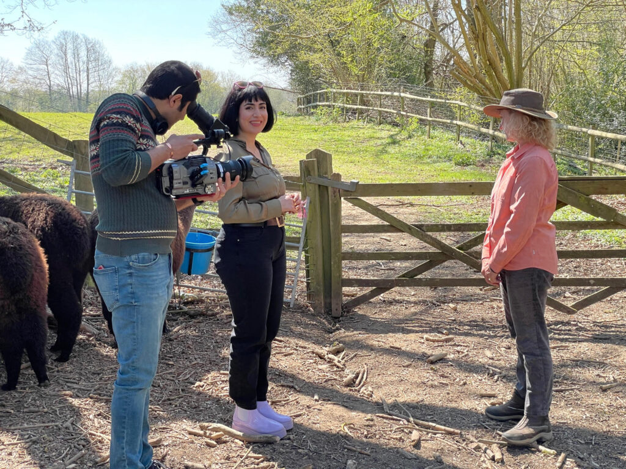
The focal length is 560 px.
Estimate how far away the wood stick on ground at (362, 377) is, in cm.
450.4
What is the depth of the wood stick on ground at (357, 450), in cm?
343.0
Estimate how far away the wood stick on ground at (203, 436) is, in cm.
348.4
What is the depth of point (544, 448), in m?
3.467
